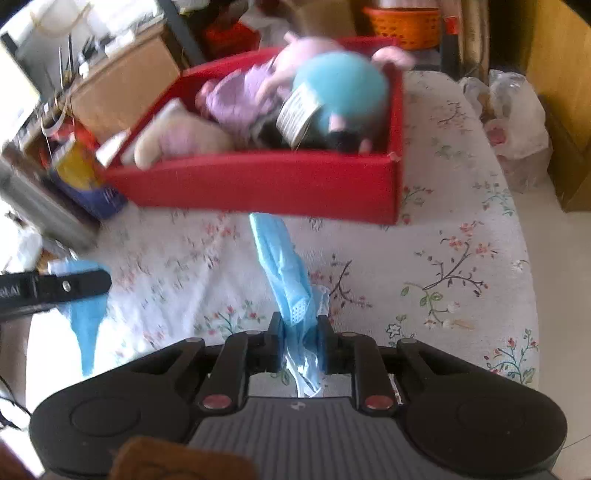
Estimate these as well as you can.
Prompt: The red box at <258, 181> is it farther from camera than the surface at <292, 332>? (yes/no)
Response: Yes

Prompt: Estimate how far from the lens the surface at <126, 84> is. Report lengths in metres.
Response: As far as I can tell, the surface at <126, 84> is 0.508 m from the camera.

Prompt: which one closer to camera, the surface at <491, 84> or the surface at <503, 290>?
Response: Of the surface at <491, 84> and the surface at <503, 290>, nearest the camera position is the surface at <503, 290>.

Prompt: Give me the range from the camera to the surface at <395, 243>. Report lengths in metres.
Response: From the viewpoint of this photo, the surface at <395, 243> is 0.184 m away.

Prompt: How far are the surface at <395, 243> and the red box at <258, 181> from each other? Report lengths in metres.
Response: The straight-line distance between the surface at <395, 243> and the red box at <258, 181> is 0.103 m.

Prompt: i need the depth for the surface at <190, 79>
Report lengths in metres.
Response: In this image, the depth of the surface at <190, 79> is roughly 0.294 m.

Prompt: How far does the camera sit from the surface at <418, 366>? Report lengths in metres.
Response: The surface at <418, 366> sits 0.070 m from the camera.

